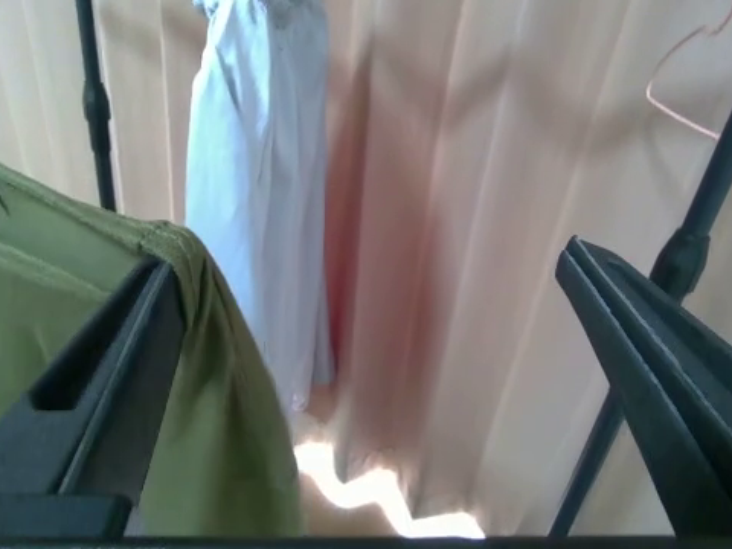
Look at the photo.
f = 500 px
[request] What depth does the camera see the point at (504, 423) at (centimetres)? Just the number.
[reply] 84.6
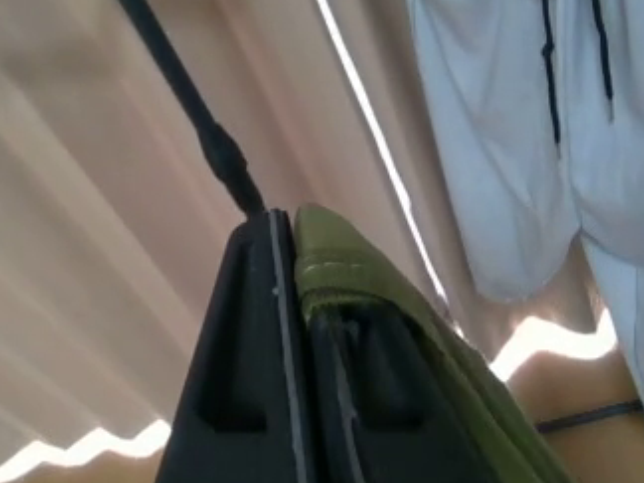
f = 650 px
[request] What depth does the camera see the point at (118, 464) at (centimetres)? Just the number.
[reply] 143.1
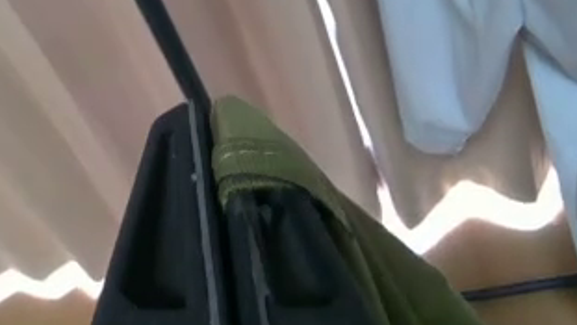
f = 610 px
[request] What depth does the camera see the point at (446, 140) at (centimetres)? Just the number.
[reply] 85.6
